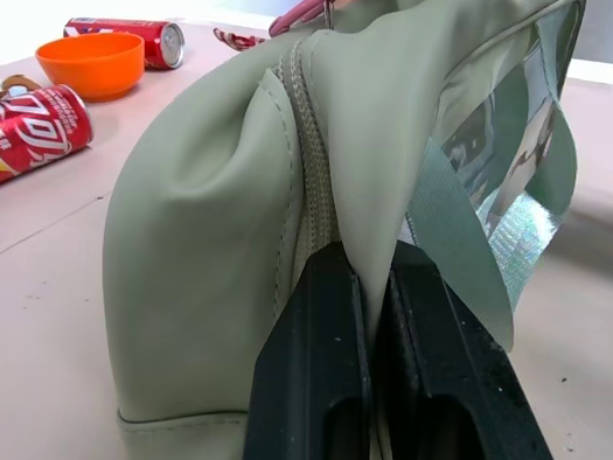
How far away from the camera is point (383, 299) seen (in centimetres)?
7.3

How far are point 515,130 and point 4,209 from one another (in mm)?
332

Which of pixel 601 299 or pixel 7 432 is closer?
pixel 7 432

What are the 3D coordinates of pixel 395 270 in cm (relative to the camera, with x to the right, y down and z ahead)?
(1.4, 0.7, 7.4)

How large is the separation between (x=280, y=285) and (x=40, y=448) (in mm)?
149

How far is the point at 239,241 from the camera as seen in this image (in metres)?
0.098

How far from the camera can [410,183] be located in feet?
0.253

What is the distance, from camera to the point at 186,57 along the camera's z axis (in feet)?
2.039

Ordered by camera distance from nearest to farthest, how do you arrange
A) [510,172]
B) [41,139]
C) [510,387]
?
[510,387] → [510,172] → [41,139]

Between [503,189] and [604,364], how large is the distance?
0.340 ft

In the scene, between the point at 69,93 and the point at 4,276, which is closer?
the point at 4,276

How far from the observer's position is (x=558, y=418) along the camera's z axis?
189mm

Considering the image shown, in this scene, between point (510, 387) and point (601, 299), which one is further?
point (601, 299)

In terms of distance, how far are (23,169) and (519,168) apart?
0.349m

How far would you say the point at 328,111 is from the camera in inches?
3.55

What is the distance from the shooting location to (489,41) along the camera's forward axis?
0.129m

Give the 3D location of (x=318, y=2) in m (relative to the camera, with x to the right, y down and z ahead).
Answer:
(0.004, -0.067, 0.135)

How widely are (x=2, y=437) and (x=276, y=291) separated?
0.529ft

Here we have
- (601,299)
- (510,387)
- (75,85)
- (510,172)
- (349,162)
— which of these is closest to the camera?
(510,387)

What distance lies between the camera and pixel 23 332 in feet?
0.768

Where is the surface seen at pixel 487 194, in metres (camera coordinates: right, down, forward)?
(0.071, -0.014, 0.176)

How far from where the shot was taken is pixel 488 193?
0.177 m

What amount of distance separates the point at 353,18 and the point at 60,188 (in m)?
0.294
